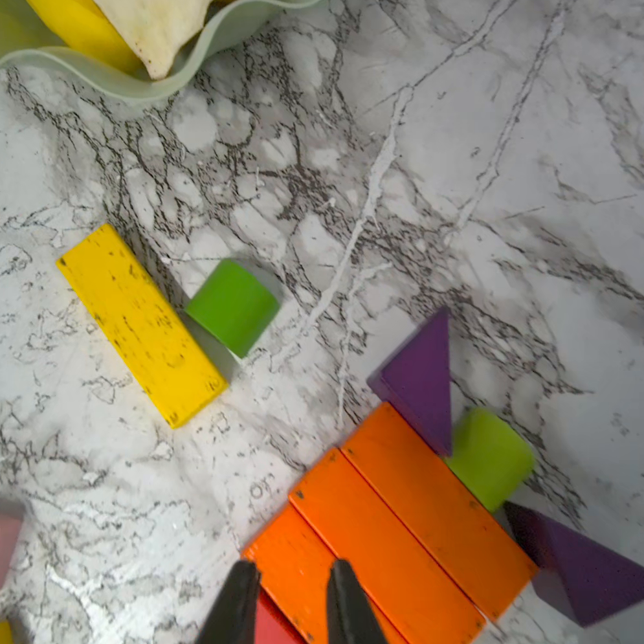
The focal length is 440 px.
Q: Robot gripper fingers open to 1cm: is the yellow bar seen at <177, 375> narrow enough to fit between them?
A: No
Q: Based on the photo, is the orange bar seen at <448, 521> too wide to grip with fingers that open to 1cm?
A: Yes
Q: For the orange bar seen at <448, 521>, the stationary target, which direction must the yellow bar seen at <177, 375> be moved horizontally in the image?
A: Right
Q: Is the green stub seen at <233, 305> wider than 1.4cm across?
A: Yes
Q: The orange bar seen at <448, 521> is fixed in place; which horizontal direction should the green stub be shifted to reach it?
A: Right
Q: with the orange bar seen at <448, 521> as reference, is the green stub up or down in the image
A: Up
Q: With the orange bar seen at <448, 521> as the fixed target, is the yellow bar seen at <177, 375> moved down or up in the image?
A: Down
